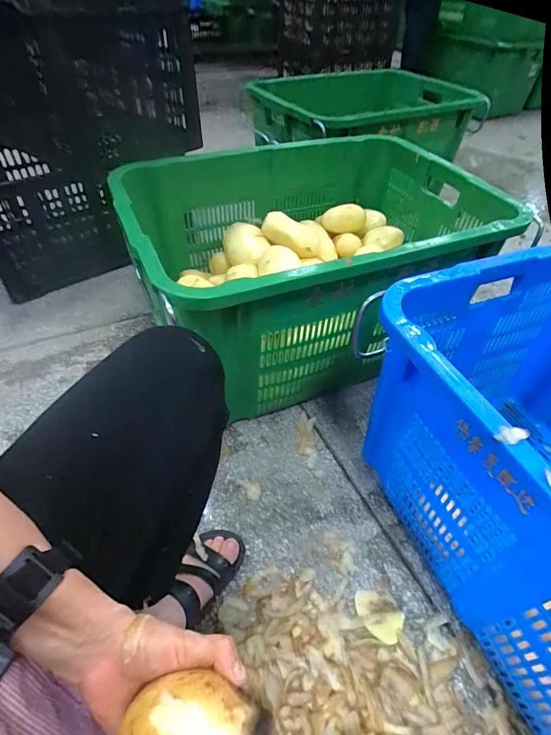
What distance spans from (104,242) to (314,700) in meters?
1.085

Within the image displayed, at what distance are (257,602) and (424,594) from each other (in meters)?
0.250

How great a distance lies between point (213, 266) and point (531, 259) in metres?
0.621

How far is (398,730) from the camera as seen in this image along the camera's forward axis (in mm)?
460

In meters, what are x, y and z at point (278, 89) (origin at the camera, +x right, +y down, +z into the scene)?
(0.009, -0.867, 1.231)

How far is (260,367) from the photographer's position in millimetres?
657

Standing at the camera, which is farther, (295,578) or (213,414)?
(295,578)

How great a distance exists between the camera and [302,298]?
22.04 inches

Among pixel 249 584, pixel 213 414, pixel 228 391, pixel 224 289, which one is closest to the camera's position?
pixel 213 414

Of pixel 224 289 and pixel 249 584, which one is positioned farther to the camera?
pixel 249 584

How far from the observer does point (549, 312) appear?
2.182ft

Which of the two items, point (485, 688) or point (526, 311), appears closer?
point (485, 688)

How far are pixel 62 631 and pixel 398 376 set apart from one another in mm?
427

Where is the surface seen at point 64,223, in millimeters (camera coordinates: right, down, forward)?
(-544, -371, 1020)

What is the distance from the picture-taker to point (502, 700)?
1.671 feet

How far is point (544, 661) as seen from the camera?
16.03 inches

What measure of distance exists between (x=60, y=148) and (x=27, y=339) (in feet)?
1.670

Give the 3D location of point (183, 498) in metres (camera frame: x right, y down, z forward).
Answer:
(-0.091, 0.129, 0.391)

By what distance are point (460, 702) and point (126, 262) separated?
1.167 m

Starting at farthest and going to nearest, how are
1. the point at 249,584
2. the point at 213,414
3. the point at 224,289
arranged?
1. the point at 249,584
2. the point at 224,289
3. the point at 213,414

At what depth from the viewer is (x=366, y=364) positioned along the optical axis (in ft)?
2.520

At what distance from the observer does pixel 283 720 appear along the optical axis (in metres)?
0.485

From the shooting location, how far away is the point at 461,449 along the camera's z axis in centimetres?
43.8
